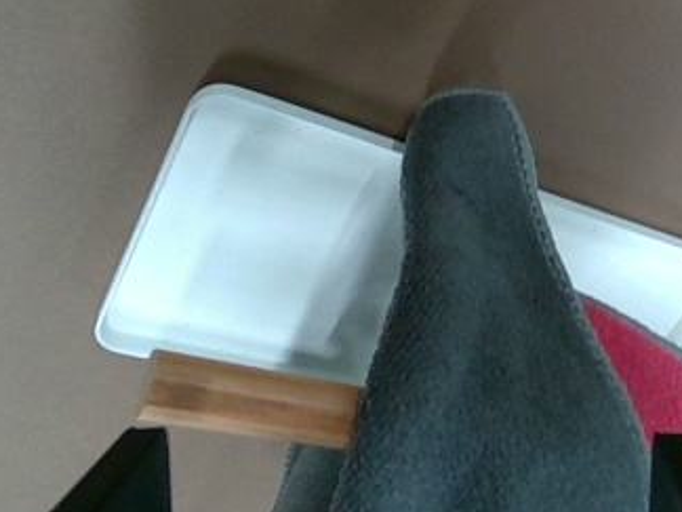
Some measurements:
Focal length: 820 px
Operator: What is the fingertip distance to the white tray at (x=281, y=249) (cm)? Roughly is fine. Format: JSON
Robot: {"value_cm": 13}
